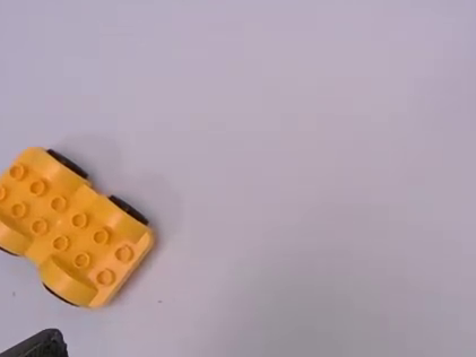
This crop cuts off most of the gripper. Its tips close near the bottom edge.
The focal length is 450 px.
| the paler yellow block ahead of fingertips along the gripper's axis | 0.149 meters |
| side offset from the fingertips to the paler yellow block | 0.137 meters left |
